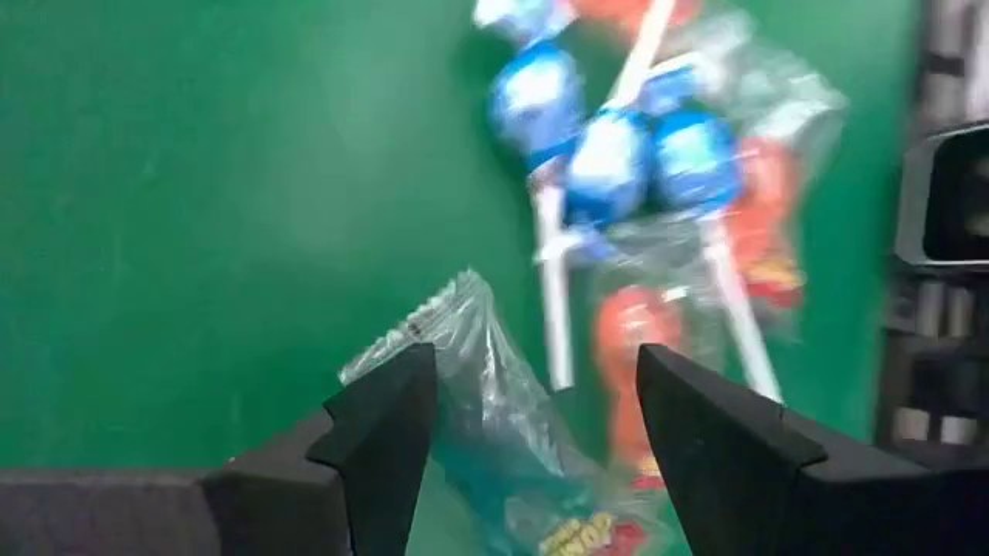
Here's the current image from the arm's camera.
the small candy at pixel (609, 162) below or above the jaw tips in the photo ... above
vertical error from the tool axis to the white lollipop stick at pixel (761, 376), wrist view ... down: 2.0 centimetres
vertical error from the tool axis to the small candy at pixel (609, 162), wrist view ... up: 4.2 centimetres
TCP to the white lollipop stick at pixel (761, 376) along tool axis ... 3.2 centimetres
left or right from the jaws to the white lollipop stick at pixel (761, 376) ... right
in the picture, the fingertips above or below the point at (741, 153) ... below
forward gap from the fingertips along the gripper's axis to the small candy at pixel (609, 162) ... 2.3 centimetres
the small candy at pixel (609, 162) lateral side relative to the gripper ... right
